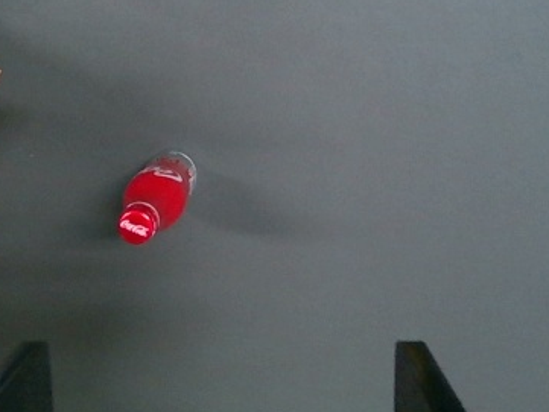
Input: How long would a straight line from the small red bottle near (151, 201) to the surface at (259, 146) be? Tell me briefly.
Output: Around 17.6 cm.
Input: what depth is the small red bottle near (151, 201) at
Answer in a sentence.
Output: The small red bottle near (151, 201) sits about 46.2 cm away.
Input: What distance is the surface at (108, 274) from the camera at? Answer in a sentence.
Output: I'd estimate 63.3 cm.
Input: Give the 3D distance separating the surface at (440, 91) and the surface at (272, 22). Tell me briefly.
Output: Just about 18.7 cm.
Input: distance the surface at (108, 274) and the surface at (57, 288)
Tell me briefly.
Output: Just about 6.0 cm.
